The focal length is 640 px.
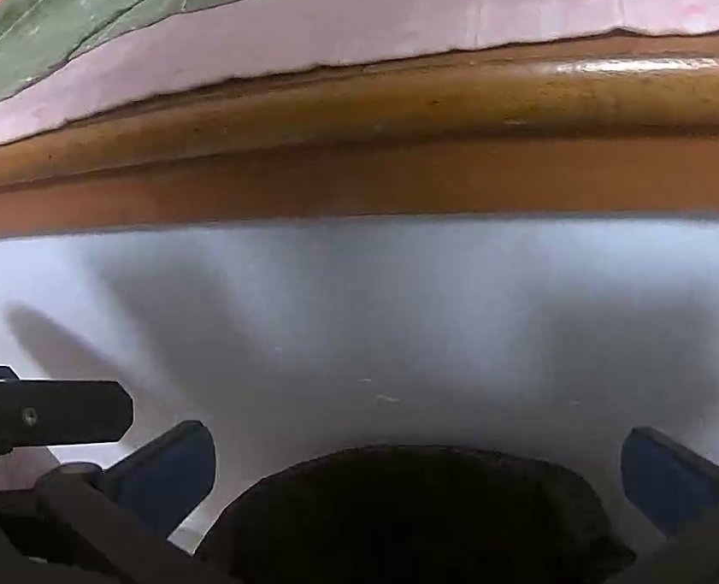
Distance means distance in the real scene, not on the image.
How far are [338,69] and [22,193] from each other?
19.9 cm

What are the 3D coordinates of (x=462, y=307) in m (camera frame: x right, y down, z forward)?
(0.047, 0.007, 0.289)

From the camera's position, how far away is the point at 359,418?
0.391m

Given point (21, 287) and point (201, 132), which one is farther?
point (21, 287)

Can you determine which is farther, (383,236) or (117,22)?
(117,22)

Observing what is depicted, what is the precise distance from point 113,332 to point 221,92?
251mm

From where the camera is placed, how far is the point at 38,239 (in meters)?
0.356

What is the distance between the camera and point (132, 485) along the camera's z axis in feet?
0.314

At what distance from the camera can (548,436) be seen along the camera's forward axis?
348 millimetres

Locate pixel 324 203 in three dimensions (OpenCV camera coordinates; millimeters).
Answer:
(-14, -34, 240)

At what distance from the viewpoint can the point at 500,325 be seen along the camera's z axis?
11.44 inches

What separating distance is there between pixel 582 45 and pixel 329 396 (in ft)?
0.884

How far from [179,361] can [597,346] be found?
262 millimetres

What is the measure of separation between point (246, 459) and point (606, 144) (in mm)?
395

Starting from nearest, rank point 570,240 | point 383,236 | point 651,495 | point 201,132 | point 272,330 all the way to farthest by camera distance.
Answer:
point 651,495
point 201,132
point 570,240
point 383,236
point 272,330

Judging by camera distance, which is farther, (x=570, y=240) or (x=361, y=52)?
(x=570, y=240)

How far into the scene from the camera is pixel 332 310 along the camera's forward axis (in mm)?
319

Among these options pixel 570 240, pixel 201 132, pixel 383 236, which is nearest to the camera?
pixel 201 132

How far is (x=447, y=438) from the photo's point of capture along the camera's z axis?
381 millimetres

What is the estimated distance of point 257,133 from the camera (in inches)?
8.25

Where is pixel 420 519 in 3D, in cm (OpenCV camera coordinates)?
(3.8, 15.2, 40.6)

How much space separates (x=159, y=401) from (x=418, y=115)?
35.5 centimetres

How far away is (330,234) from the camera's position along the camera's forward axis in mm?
278
